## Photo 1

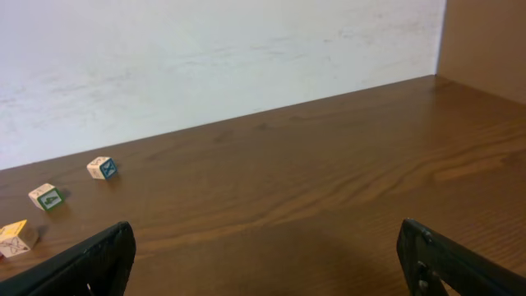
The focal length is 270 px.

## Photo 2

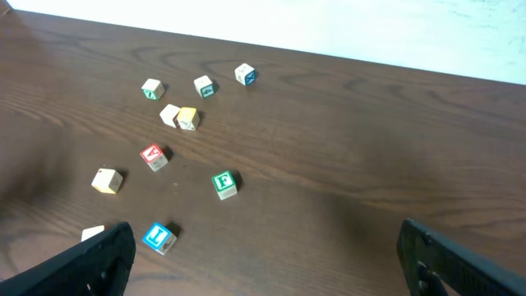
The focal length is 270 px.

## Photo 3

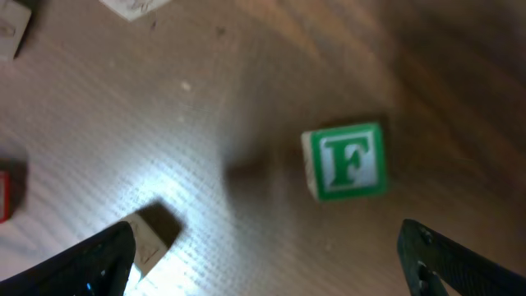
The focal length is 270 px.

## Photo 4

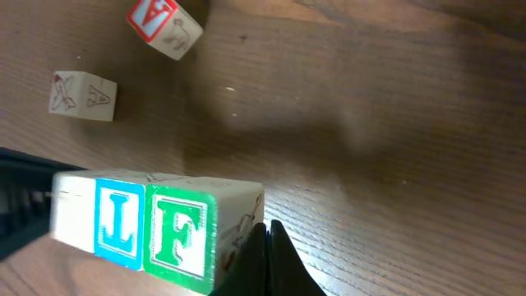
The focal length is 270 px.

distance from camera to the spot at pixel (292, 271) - 61 mm
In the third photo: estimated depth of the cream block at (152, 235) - 149 mm
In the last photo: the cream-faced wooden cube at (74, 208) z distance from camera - 108 mm
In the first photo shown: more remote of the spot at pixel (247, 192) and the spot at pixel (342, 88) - the spot at pixel (342, 88)
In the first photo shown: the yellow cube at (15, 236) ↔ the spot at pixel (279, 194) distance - 341 mm
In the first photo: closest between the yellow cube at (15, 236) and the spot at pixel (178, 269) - the spot at pixel (178, 269)
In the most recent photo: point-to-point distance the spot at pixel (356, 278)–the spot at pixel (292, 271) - 103 mm
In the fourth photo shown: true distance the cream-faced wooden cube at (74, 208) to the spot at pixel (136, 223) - 39 mm
